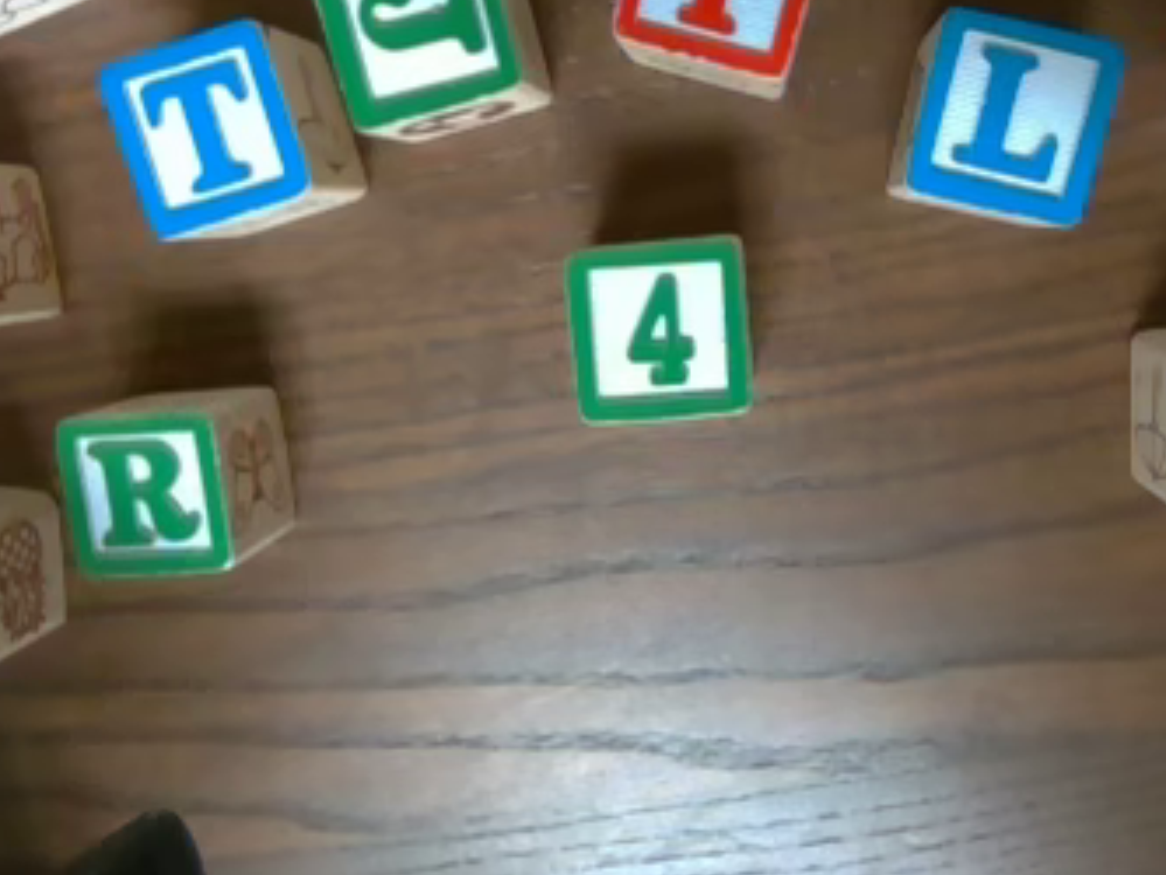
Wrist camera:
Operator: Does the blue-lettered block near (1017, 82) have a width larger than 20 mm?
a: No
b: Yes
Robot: b
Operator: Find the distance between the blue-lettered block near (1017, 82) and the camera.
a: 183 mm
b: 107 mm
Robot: a
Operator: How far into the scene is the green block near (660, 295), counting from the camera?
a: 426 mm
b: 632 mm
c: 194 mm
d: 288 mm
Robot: c
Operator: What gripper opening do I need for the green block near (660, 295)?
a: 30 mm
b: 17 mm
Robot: a
